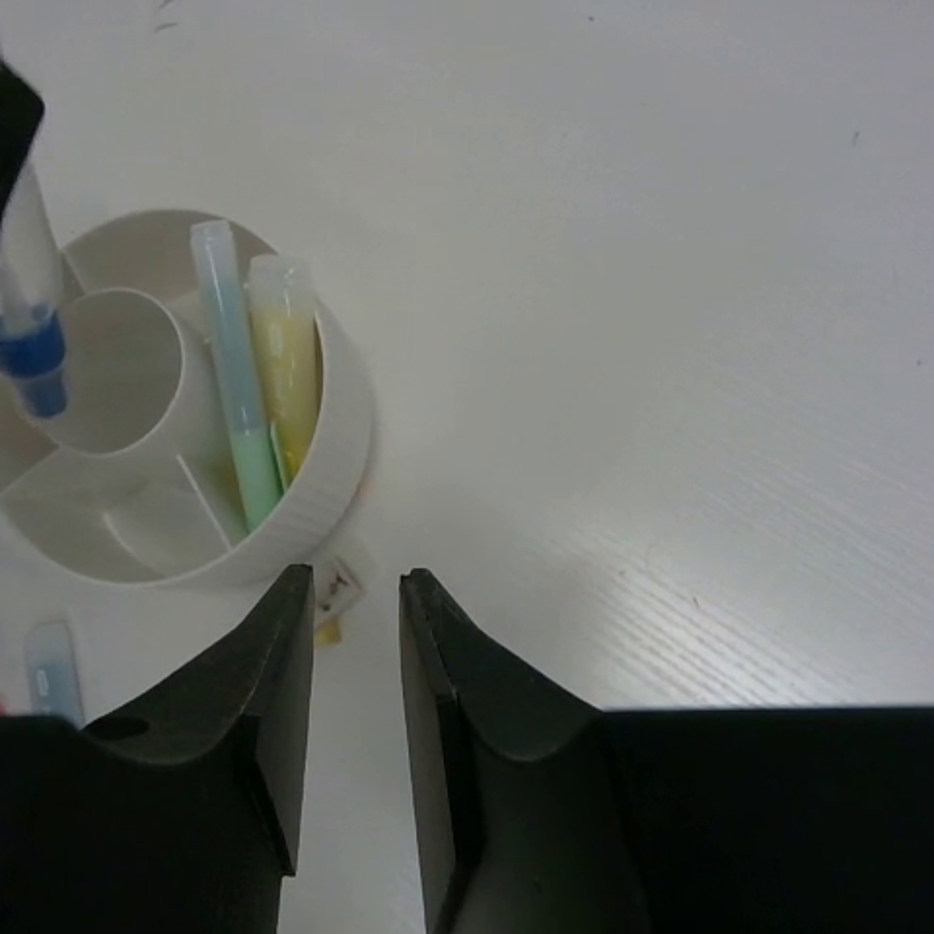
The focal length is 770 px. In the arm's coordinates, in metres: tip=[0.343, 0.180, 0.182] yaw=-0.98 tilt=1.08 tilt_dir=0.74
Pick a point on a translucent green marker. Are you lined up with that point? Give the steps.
Translucent green marker: at (213, 248)
Spot straight below the gripper: (479, 612)
Offset right in the picture ≈ -0.068 m
Offset up in the picture ≈ 0.118 m
Picture right, in the arm's axes = (cos(yaw), sin(yaw)) = (cos(-0.98), sin(-0.98)) = (0.557, -0.830)
Picture up, in the arm's axes = (-sin(yaw), cos(yaw)) = (0.830, 0.557)
Move = offset right × picture right + offset up × picture up = -0.068 × (0.557, -0.830) + 0.118 × (0.830, 0.557) = (0.060, 0.122) m
Goal = tip + move = (0.343, 0.180) + (0.060, 0.122) = (0.403, 0.302) m
Length of the move = √(0.060² + 0.122²) = 0.136 m
Lined up (within 0.02 m)? 0.136 ≥ 0.02, so no
